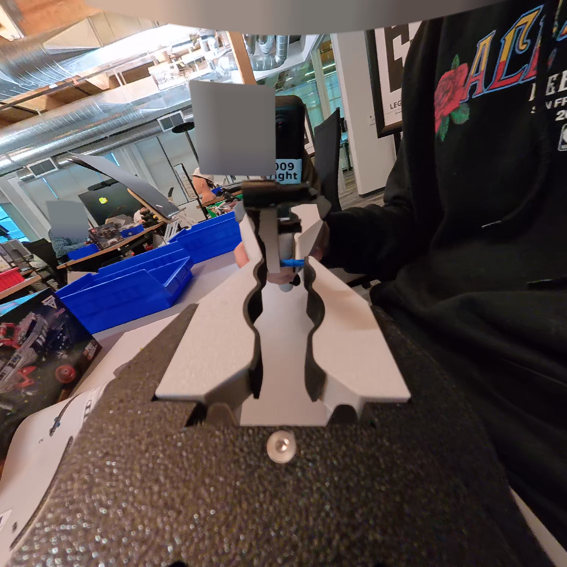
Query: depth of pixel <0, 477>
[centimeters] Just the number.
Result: 24.7
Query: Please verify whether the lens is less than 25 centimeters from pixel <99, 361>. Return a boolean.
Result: False
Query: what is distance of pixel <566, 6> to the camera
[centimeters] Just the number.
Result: 13.1
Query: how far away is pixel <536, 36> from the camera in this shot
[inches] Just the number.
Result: 5.9
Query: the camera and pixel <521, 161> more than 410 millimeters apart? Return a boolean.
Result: False
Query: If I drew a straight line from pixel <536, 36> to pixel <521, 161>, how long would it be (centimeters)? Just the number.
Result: 7.2
